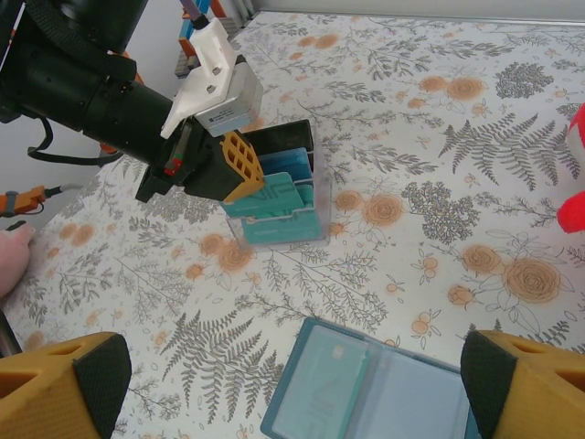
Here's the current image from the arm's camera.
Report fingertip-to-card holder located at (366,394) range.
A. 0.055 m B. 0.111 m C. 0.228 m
C
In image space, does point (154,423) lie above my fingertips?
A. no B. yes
A
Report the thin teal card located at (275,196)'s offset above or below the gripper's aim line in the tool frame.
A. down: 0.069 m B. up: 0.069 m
A
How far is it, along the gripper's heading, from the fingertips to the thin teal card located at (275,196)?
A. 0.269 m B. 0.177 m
A
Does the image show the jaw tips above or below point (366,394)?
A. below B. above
B
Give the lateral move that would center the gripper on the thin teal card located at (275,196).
left: 0.019 m
